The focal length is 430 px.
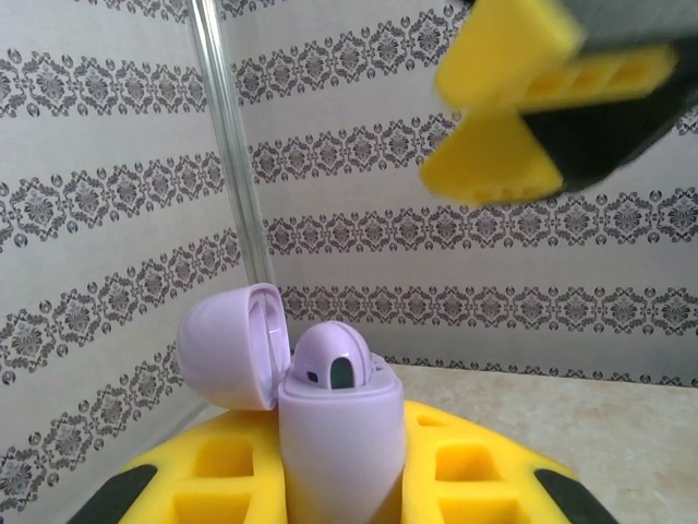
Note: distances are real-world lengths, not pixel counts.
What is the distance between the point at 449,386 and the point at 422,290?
166 mm

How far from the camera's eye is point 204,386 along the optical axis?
71mm

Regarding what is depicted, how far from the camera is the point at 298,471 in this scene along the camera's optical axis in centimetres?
6.3

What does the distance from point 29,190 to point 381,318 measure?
0.536 m

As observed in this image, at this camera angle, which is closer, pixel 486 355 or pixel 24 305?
pixel 24 305

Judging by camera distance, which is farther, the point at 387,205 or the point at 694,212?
the point at 387,205

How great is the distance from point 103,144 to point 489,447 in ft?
2.017

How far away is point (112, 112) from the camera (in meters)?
0.564

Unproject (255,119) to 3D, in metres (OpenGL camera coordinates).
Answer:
(-0.147, 0.250, -0.732)

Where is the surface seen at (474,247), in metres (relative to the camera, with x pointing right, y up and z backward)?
(0.203, 0.028, -0.652)

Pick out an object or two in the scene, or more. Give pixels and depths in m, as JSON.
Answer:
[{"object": "purple case", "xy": [340, 431], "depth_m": 0.061}]

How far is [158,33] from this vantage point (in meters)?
0.633

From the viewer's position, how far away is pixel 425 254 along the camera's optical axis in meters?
0.688

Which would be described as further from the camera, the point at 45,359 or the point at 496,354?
the point at 496,354

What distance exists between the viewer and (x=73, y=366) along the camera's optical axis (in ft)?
1.678

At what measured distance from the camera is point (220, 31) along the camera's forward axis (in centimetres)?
70.1

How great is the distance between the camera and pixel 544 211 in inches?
23.44

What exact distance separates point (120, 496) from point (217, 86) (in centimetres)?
76.0
